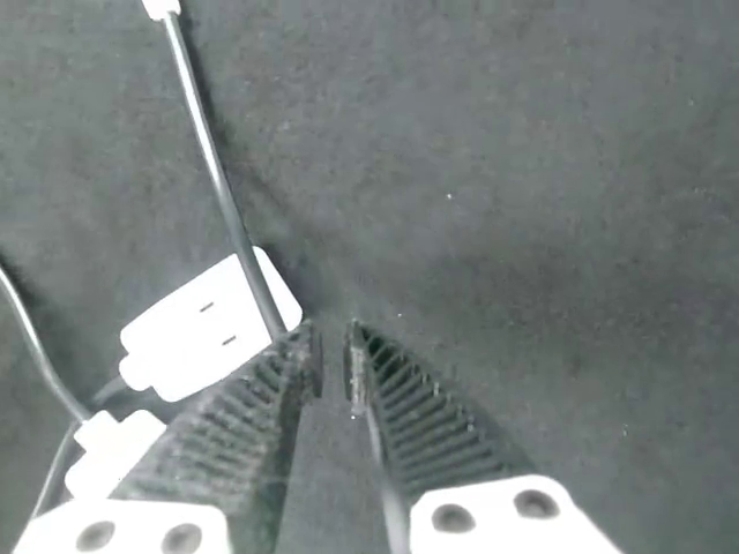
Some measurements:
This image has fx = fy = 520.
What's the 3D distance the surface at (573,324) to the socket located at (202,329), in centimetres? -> 11.9
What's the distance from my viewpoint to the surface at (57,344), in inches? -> 6.9
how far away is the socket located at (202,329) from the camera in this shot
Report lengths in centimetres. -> 15.5
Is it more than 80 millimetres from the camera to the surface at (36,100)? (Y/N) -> Y
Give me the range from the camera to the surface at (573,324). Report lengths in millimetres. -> 175
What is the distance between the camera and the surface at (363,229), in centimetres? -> 17.3
